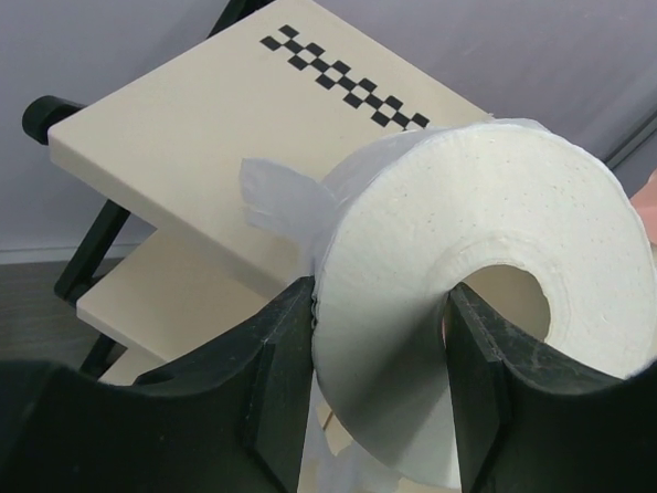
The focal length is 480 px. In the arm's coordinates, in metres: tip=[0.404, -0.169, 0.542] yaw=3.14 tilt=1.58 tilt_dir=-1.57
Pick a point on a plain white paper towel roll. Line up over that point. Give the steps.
Plain white paper towel roll: at (447, 202)
Where the gripper would land: (377, 287)
Offset right in the picture ≈ 0.007 m
Offset up in the picture ≈ 0.006 m
Picture right, in the arm's axes = (cos(yaw), sin(yaw)) = (cos(3.14), sin(3.14)) = (-1.000, 0.002)
Picture up, in the arm's axes = (-sin(yaw), cos(yaw)) = (-0.002, -1.000)
Move = offset right × picture right + offset up × picture up = 0.007 × (-1.000, 0.002) + 0.006 × (-0.002, -1.000) = (-0.007, -0.006) m
Target = tip + move = (0.404, -0.169) + (-0.007, -0.006) = (0.397, -0.175) m
Distance to move = √((-0.007)² + (-0.006)²) = 0.009 m
Lined up before the move (within 0.02 m)? 0.009 < 0.02, so yes
